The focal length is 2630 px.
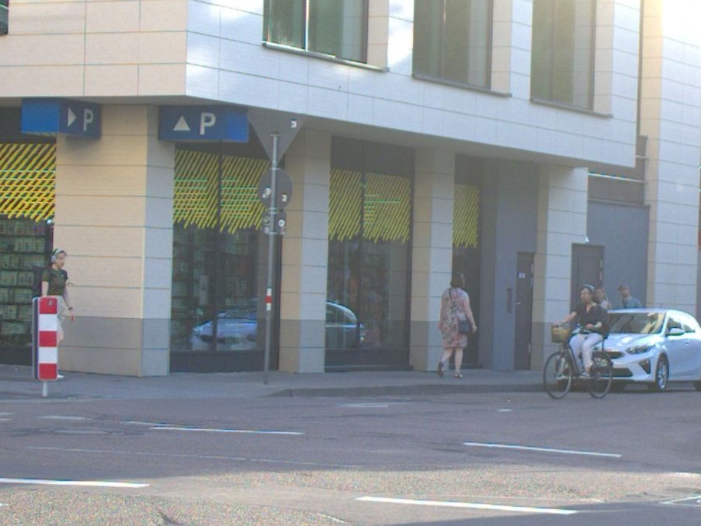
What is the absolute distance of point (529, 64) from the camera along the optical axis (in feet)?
147

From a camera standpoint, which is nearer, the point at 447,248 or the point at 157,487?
the point at 157,487

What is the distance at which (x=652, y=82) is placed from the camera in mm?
49954

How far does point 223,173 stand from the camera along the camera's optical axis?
38.9 meters

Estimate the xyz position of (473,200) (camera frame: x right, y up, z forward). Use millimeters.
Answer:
(2145, 1096, 46065)

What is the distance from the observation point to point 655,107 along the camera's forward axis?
50.1 meters

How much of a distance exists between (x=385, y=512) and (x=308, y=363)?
24.7 metres

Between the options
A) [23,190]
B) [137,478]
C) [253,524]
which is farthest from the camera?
[23,190]

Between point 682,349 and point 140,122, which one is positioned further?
point 682,349

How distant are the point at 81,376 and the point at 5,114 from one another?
7.77m

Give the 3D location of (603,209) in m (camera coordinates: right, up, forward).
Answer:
(4.91, 1.04, 51.19)

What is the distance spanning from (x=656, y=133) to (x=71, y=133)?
16961 mm

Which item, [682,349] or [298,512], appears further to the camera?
[682,349]

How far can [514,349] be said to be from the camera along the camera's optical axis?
158 ft

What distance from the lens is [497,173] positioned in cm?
4798

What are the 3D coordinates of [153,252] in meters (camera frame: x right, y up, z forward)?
(-2.78, 0.15, 36.95)

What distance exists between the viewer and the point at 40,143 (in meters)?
38.2

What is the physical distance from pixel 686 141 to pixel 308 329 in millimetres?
16441

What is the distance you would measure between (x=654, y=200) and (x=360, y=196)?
42.1 feet

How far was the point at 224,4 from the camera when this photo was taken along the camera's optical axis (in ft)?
116

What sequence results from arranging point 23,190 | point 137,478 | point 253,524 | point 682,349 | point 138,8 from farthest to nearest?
point 682,349, point 23,190, point 138,8, point 137,478, point 253,524

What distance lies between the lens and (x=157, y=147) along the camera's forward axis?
36987 mm

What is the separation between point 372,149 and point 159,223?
24.4 feet
